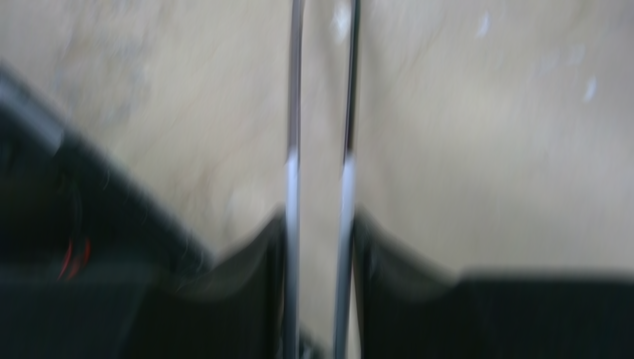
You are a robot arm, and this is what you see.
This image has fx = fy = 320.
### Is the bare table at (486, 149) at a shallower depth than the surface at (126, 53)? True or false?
true

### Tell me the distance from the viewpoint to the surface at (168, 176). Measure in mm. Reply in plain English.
Looking through the camera, the surface at (168, 176) is about 233 millimetres away.

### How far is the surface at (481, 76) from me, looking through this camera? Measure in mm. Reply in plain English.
The camera sees the surface at (481, 76) at a depth of 194 millimetres.

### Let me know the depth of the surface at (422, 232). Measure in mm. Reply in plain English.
The surface at (422, 232) appears at a camera distance of 205 millimetres.

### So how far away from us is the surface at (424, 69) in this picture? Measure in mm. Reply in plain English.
The surface at (424, 69) lies at roughly 199 millimetres from the camera.

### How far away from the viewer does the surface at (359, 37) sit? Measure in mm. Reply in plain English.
The camera's distance to the surface at (359, 37) comes out to 205 millimetres.

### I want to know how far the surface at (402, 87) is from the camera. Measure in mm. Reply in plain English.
The surface at (402, 87) lies at roughly 202 millimetres from the camera.

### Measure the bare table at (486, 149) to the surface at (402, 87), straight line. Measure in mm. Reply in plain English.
The surface at (402, 87) lies at a distance from the bare table at (486, 149) of about 64 millimetres.

